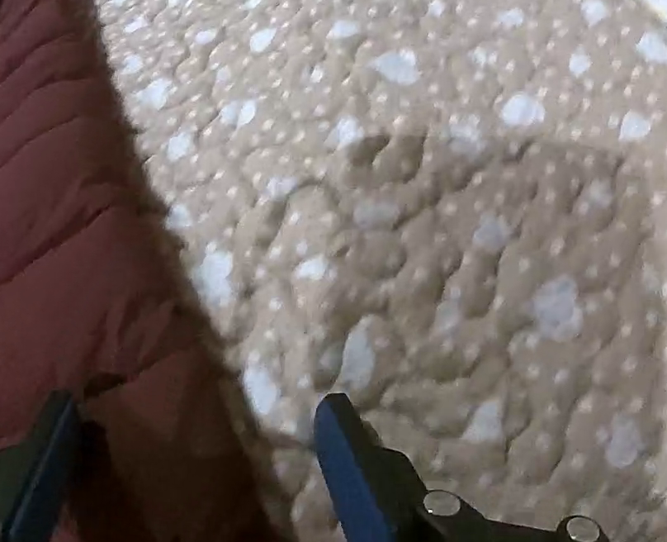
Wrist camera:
**Question:** For the log: distance between point (605, 328) and point (206, 353)?
A. 10.5 centimetres B. 6.7 centimetres
**Answer:** A.

**Question:** How far off is point (6, 479) from whoever took this picture?
A. 15.1 centimetres B. 7.0 centimetres
**Answer:** B.

**Question:** Give the depth of point (74, 112) relative to the camera.
A. 47.6 centimetres B. 9.5 centimetres C. 16.3 centimetres D. 27.9 centimetres
**Answer:** C.

**Question:** I need to know which of point (461, 202) and point (221, 525) is farther from the camera.
A. point (461, 202) B. point (221, 525)
**Answer:** A.

